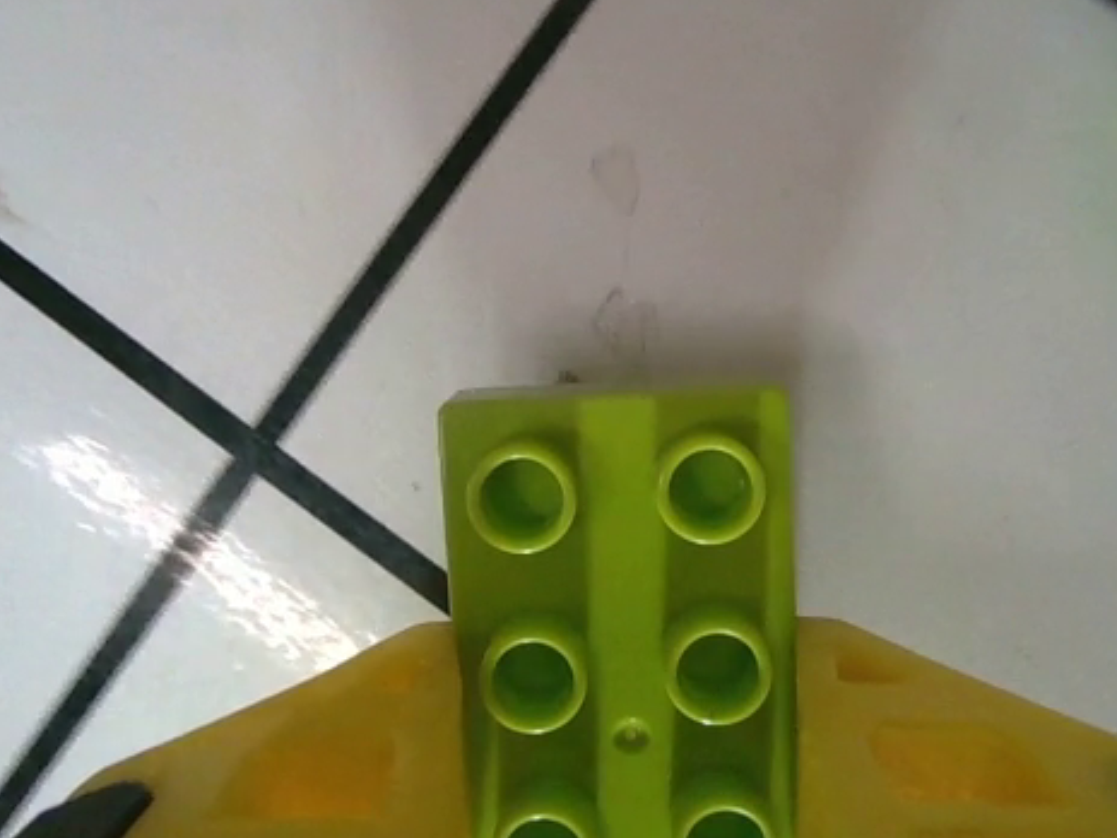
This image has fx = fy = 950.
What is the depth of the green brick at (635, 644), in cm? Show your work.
True size: about 2.8 cm
Endpoints: (456, 649), (795, 640)
Size in pixels = sqrt((795 - 456)^2 + (649 - 640)^2) = 339 px
Depth = focal length * true size / size in pixels = 950 * 2.8 / 339 = 7.8 cm
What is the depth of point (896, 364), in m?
0.107
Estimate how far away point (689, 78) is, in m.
0.109
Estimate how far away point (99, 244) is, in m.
0.111
